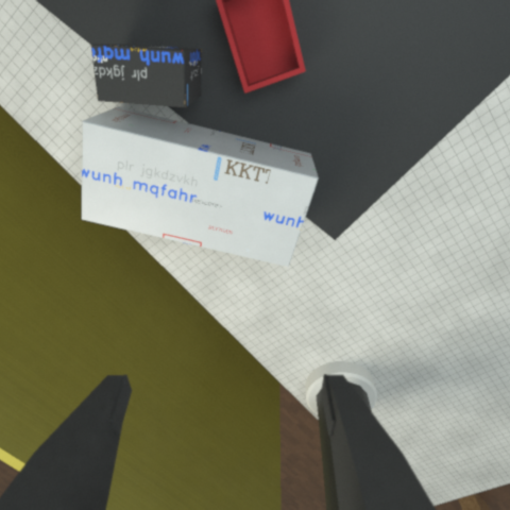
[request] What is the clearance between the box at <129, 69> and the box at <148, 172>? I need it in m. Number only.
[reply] 0.015
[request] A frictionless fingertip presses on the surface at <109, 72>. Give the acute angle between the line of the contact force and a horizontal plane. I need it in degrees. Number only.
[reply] 90
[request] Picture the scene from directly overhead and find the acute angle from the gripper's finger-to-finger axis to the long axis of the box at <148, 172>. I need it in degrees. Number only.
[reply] 14
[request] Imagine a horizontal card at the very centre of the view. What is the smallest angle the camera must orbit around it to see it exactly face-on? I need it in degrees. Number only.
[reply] 29
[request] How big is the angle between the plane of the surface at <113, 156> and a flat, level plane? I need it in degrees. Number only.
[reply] 0
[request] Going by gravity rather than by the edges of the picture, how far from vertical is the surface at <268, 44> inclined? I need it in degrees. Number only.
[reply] 90
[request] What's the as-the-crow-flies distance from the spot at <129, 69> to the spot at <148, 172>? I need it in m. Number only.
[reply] 0.074
